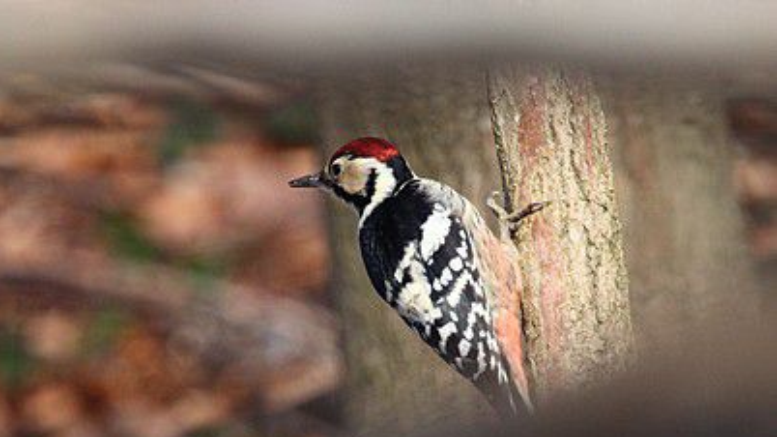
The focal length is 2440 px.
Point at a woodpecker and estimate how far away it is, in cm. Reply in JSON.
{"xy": [437, 263], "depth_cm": 171.4}
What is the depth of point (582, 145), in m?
1.51
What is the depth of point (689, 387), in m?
1.30
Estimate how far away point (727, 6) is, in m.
1.29
